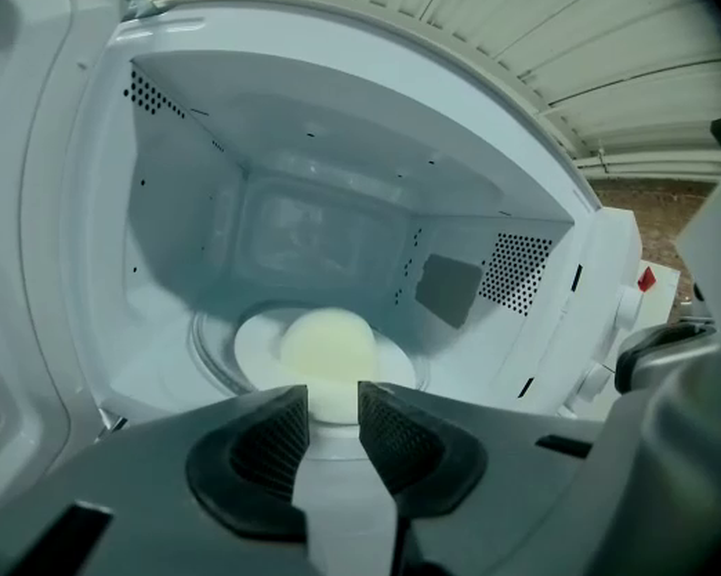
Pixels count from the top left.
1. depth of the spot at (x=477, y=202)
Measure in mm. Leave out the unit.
180
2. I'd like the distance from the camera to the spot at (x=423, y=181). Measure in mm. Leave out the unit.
192
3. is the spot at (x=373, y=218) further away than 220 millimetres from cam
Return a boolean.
true
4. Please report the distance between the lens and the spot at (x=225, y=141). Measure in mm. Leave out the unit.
142
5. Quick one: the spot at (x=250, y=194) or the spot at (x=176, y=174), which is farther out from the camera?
spot at (x=250, y=194)
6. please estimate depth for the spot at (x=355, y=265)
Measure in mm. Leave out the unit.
345
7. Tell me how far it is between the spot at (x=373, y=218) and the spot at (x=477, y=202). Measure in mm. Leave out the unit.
172
